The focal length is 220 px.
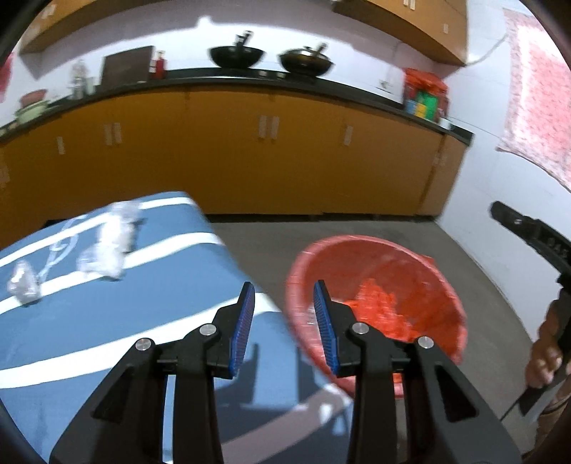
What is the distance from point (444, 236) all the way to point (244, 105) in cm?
170.6

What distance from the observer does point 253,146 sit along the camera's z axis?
0.977 metres

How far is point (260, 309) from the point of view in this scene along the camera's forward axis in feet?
0.759

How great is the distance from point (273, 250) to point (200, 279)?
84.6cm

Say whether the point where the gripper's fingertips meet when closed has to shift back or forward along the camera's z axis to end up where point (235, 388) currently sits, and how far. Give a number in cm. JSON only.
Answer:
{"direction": "forward", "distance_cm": 2.2}

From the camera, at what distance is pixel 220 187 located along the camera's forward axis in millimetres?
1066

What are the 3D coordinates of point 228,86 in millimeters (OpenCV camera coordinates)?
(-248, -628, 780)

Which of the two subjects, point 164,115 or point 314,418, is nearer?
point 314,418

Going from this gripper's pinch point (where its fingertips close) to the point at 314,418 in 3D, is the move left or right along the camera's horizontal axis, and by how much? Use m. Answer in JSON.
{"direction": "right", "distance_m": 0.025}

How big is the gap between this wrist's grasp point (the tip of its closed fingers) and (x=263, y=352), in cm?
10.1

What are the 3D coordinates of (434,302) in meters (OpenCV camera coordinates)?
(0.259, 0.123, 0.304)

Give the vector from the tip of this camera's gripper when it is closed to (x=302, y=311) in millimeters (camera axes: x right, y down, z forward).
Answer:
(19, 53, 102)

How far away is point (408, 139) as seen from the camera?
1096 millimetres

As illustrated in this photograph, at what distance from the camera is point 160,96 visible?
0.717m

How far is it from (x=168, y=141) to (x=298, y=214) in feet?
2.834

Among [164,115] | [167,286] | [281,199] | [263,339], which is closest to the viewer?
[263,339]

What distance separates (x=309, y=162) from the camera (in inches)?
42.76

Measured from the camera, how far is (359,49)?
3.813ft

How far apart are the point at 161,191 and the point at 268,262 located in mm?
657

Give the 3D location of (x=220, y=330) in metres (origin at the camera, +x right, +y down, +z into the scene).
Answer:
(-0.025, 0.038, 0.077)

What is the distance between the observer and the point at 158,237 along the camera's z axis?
11.46 inches

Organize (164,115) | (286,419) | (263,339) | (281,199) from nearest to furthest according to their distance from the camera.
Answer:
(286,419)
(263,339)
(164,115)
(281,199)

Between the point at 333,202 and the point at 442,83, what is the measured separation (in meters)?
1.538

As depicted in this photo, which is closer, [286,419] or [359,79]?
[286,419]

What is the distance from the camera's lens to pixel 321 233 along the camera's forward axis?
1263mm

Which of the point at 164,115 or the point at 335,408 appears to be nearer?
the point at 335,408

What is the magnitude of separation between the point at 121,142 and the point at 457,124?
7.571 feet
